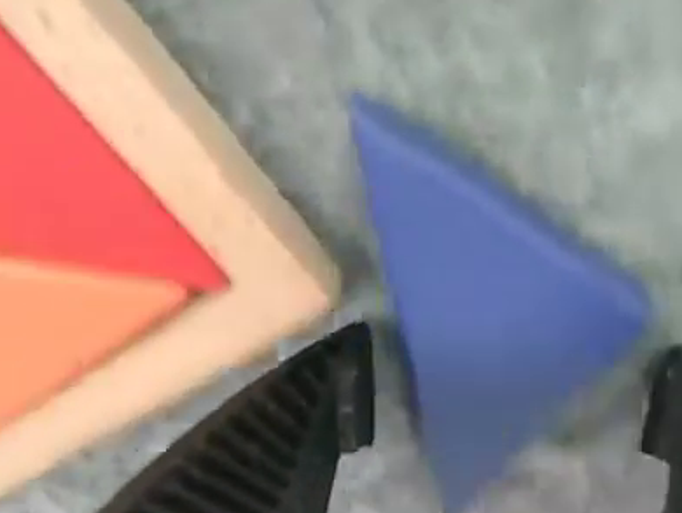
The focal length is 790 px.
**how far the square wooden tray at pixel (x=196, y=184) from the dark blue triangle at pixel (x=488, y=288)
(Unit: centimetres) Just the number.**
4.4

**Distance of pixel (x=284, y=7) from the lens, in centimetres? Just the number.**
10.3

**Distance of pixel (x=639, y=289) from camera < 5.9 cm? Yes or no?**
no

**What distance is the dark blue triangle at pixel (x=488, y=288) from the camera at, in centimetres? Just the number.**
11.6

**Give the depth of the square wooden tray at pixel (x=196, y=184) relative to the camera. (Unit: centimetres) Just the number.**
10.9

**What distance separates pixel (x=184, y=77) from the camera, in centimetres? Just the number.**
10.9

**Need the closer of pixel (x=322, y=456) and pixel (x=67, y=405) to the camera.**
pixel (x=322, y=456)

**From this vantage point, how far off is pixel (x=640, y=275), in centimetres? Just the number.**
11.8

